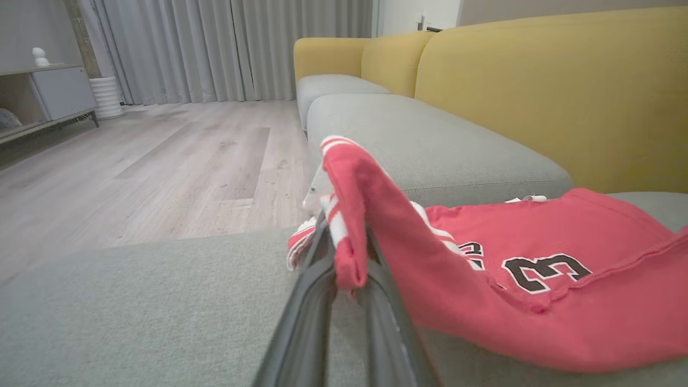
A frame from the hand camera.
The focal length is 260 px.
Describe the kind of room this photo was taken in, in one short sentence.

It looks like a living room with a pale wood-look floor.

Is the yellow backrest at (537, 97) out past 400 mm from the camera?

yes

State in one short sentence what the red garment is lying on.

The red garment is lying on the grey seat of a sofa.

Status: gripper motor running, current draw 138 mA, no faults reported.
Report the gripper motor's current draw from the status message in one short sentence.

The gripper motor is drawing 138 mA.

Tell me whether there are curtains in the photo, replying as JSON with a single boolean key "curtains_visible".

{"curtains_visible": true}

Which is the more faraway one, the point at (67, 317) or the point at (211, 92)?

the point at (211, 92)

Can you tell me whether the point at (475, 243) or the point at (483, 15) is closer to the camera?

the point at (475, 243)

